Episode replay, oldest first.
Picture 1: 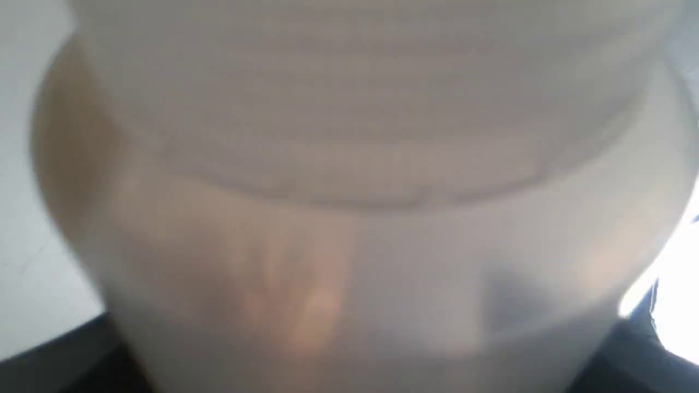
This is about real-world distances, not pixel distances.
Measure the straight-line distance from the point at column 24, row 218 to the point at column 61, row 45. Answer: 9.4cm
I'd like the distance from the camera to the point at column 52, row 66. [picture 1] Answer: 26.2cm
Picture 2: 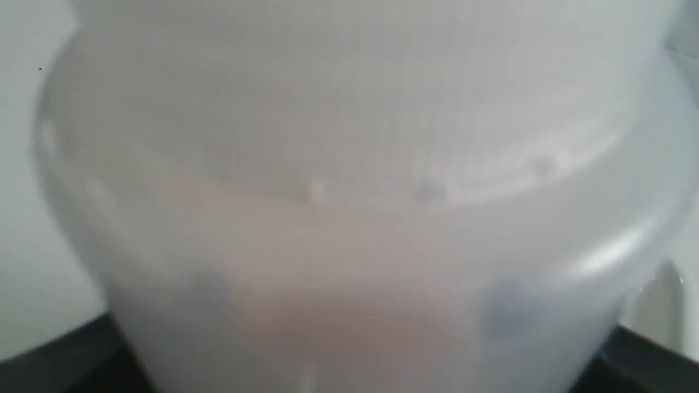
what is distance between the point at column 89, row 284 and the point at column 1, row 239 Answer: 4.9cm
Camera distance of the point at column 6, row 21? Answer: 32.9cm
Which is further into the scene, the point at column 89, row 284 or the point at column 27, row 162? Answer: the point at column 27, row 162
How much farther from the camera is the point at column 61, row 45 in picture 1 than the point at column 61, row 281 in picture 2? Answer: 6.2cm
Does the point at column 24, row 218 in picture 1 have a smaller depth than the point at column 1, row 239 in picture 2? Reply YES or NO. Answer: NO
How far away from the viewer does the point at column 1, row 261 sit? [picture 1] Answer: 24.5cm
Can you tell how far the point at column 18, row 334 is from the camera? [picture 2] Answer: 18.6cm
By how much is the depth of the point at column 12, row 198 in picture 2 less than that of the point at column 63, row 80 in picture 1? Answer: 3.7cm
